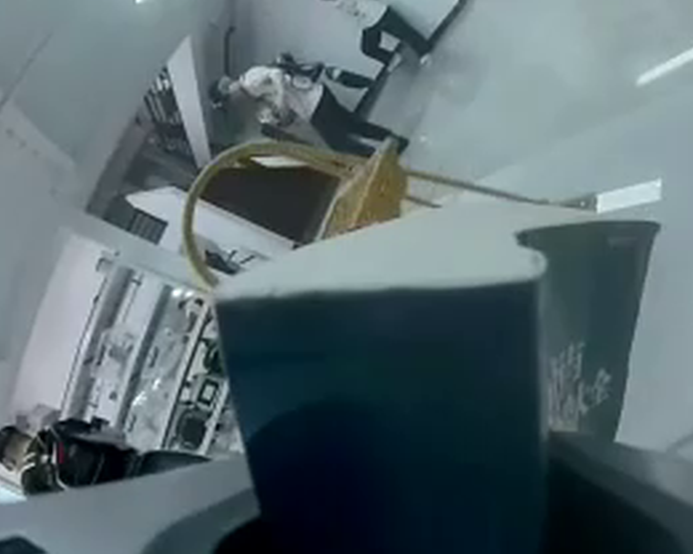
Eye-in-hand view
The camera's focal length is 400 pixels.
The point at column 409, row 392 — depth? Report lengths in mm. 60mm.
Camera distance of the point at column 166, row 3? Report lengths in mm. Roughly 3391mm from the viewpoint.
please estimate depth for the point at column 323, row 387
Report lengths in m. Maybe 0.063m.
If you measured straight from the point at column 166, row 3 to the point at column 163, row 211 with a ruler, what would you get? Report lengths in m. About 2.295m.
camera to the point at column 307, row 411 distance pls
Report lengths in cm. About 6.5cm.
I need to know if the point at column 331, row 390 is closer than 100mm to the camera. Yes.
